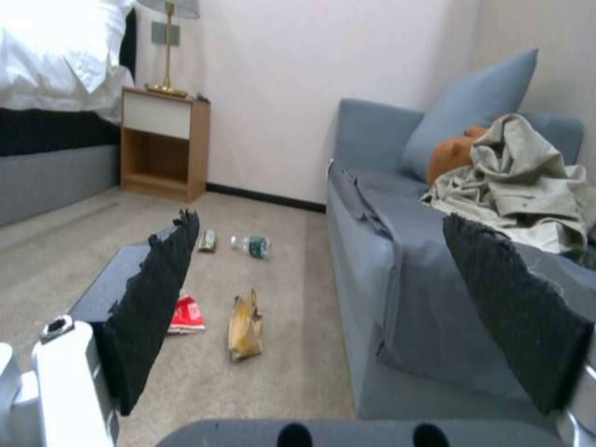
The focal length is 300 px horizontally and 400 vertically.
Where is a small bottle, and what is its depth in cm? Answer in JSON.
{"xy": [255, 246], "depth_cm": 124.6}
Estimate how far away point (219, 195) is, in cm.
202.8
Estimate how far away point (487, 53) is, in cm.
170.5
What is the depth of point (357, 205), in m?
0.774
